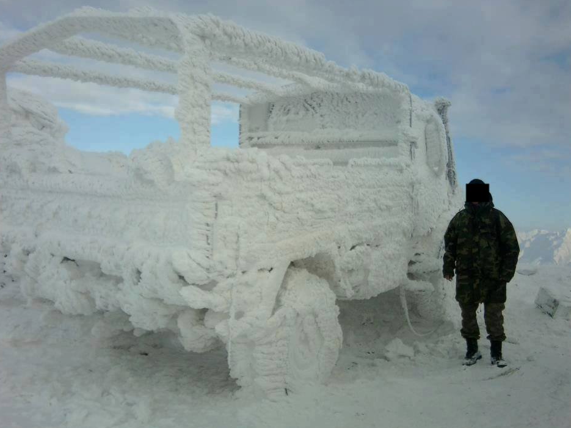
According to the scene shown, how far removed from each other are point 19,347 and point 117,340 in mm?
657

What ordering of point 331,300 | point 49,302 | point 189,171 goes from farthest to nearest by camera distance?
point 49,302
point 331,300
point 189,171

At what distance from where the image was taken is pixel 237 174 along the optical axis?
2394mm

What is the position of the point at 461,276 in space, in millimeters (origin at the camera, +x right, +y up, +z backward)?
(1283, -457, -3382)

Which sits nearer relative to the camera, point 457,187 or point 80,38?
point 80,38

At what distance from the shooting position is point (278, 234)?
103 inches

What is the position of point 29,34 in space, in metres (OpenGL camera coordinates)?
(-1.89, 1.32, -3.44)

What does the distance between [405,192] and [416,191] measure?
179 mm

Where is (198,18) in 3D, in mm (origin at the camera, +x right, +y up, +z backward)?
(-468, 1050, -2497)

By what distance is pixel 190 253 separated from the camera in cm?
236

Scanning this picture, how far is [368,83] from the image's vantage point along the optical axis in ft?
12.9

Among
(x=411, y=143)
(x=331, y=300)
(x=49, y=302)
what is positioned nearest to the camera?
(x=331, y=300)

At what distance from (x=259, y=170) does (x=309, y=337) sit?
3.61 ft

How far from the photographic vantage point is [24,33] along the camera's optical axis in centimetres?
349

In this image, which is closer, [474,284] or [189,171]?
[189,171]

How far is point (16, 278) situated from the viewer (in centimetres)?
392

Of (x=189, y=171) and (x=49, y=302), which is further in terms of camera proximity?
(x=49, y=302)

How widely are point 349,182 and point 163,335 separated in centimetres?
189

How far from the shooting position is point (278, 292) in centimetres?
276

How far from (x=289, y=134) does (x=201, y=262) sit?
3656mm

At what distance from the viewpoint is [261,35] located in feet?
9.24

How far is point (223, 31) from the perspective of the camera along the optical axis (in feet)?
8.52

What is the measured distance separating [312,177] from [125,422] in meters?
1.71
